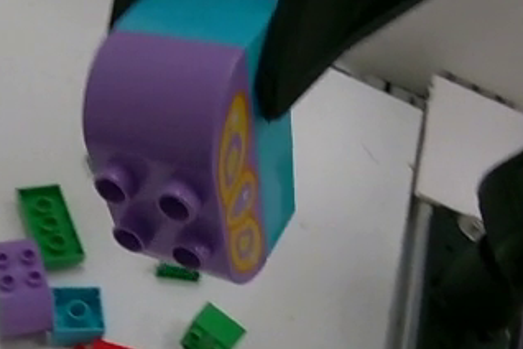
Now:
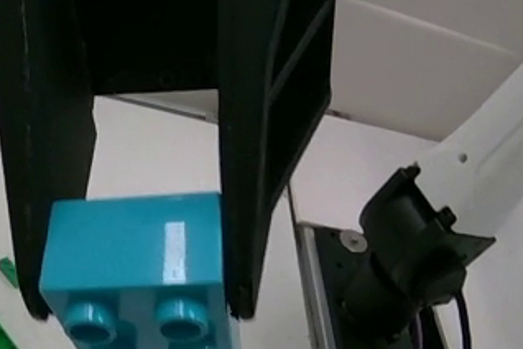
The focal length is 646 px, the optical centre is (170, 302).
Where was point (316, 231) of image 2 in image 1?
[434, 209]
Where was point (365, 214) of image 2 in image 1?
[486, 182]
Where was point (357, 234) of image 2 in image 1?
[479, 221]
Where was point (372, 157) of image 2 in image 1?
out of view
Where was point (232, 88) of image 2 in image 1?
moved
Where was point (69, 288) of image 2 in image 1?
moved
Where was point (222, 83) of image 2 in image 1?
moved
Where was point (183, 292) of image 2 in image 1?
moved
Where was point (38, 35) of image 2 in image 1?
moved
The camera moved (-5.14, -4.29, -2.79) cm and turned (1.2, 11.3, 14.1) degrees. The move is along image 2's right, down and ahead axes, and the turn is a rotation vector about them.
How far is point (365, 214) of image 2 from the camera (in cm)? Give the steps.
Same point in image 1: (486, 182)
Lens distortion: small
Corrected for the turn = (486, 182) rotated by (-1.2, -11.3, -14.1) degrees = (307, 150)
Parallax in y = 150 − 214 = -64 px
Pixels from centre = 150 − 302 = -152 px
Depth = (focal length × move down − pixels from centre × move ahead) / parallax = (646 × (-4.29) − (-152) × (-2.79)) / (-64) = (-2771.34 − 424.08) / (-64) = -3195.42 / (-64) = 49.9 cm
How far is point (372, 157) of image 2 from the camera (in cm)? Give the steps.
Same point in image 1: out of view, so can't triangulate
Depth by eye ≈ 73.6 cm
